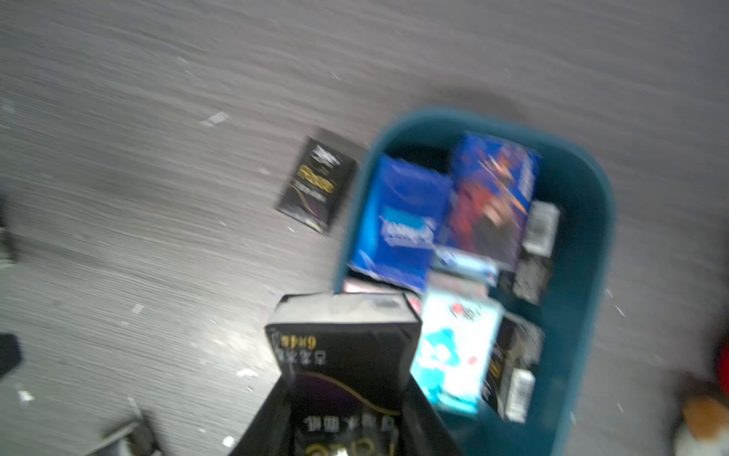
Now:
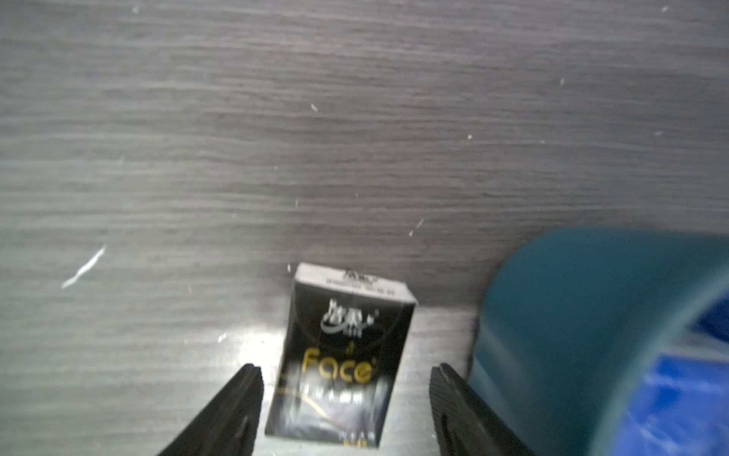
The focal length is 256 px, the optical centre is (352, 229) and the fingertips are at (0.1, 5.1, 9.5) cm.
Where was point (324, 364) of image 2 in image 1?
[312, 177]
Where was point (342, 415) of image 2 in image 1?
[315, 207]
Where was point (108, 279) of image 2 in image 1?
[222, 127]
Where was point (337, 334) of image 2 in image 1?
[322, 164]
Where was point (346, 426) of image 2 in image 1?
[315, 214]
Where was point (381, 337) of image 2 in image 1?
[340, 173]
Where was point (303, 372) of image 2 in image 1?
[301, 177]
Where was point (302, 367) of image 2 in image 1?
[300, 174]
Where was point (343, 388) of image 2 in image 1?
[318, 192]
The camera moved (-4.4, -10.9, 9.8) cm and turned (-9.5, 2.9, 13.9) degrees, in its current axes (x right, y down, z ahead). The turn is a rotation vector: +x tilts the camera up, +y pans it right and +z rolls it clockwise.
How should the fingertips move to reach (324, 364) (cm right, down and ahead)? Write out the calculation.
In image 1: (312, 177)
Lens distortion: small
With the camera's turn undone = (312, 177) rotated by (9.5, -2.9, -13.9) degrees = (279, 144)
Disparity in y = 144 - 364 = -220 px
Pixels from centre = 144 - 229 = -85 px
Depth = (focal length * move down - pixels from centre * move ahead) / disparity = (256 * (-10.9) - (-85) * 9.8) / (-220) = (-2790.4 - (-833)) / (-220) = -1957.4 / (-220) = 8.9 cm
Right of the camera ≈ -1.0 cm
Down from the camera ≈ 4.4 cm
Offset = (right, down, depth) - fingertips = (-1.0, 4.4, 8.9) - (0.1, 5.1, 9.5) = (-1.1, -0.7, -0.6) cm
Between the fingers? yes
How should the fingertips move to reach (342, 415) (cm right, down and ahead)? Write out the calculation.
In image 1: (315, 207)
Lens distortion: small
With the camera's turn undone = (315, 207) rotated by (9.5, -2.9, -13.9) degrees = (291, 175)
Disparity in y = 175 - 415 = -240 px
Pixels from centre = 175 - 229 = -54 px
Depth = (focal length * move down - pixels from centre * move ahead) / disparity = (256 * (-10.9) - (-54) * 9.8) / (-240) = (-2790.4 - (-529.2)) / (-240) = -2261.2 / (-240) = 9.4 cm
Right of the camera ≈ -0.4 cm
Down from the camera ≈ 6.4 cm
Offset = (right, down, depth) - fingertips = (-0.4, 6.4, 9.4) - (0.1, 5.1, 9.5) = (-0.5, 1.3, -0.1) cm
Between the fingers? maybe
